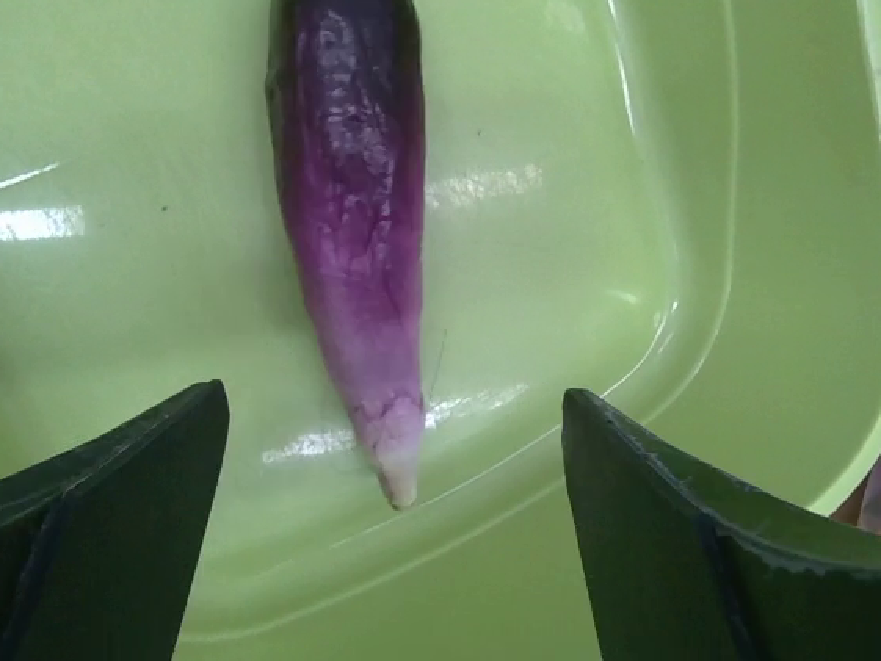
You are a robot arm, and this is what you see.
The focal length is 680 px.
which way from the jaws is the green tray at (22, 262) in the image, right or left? left
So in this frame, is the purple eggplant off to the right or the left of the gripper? left
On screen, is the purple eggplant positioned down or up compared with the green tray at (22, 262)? up
